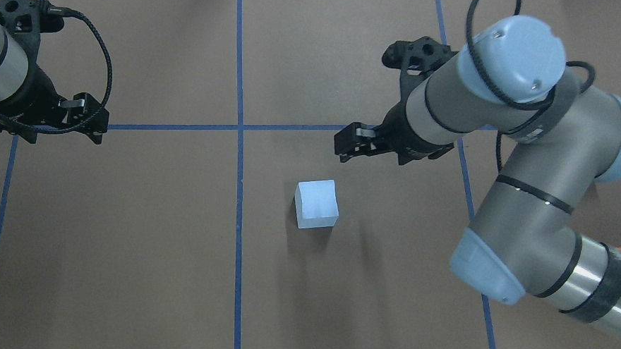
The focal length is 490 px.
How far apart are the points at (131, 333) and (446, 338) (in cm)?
49.1
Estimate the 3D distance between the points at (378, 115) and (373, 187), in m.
0.142
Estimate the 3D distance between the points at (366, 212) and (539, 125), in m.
0.404
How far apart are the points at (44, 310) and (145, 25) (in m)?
0.564
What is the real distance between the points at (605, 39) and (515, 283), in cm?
78.2
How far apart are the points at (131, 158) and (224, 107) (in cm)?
19.3
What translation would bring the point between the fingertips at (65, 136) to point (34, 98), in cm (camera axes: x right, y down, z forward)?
2.3, -2.5, -15.0
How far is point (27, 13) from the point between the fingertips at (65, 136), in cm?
18.3
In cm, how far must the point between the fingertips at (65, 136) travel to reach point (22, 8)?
18.7
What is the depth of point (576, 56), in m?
0.965
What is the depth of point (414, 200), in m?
0.854
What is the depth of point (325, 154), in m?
0.885
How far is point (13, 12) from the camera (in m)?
0.531
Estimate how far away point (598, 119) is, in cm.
44.9
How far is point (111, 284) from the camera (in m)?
0.795
